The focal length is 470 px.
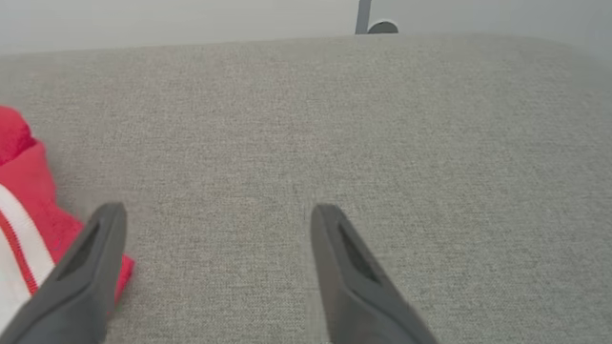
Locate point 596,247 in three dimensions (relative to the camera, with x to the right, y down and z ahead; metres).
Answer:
(0.137, 0.035, 0.259)

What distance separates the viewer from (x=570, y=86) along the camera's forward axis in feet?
1.236

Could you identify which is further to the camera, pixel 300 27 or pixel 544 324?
pixel 300 27

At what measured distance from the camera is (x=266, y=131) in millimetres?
295

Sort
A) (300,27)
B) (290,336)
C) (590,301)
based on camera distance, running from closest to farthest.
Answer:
(290,336), (590,301), (300,27)

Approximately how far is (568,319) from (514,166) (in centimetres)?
9.6

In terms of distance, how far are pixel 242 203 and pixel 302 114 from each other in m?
0.087

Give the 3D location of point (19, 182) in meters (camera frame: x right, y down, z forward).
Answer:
(-0.121, 0.005, 0.185)

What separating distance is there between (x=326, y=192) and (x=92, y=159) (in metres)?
0.135

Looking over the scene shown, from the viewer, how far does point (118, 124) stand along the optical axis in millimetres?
289

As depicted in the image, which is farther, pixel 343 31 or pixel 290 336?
pixel 343 31

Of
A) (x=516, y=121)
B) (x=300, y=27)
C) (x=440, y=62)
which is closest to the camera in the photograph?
(x=516, y=121)

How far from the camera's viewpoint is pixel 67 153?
0.264 meters

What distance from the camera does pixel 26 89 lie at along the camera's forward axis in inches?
12.50

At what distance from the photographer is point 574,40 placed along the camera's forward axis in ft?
2.464

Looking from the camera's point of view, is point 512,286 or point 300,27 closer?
point 512,286

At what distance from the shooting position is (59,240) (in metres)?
0.181

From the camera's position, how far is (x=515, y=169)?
0.294 metres

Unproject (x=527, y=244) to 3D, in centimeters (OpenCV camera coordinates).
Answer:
(10.4, 3.4, 25.4)

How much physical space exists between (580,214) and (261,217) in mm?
163

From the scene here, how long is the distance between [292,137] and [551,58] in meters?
0.243

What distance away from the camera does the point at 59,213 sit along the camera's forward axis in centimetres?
18.4
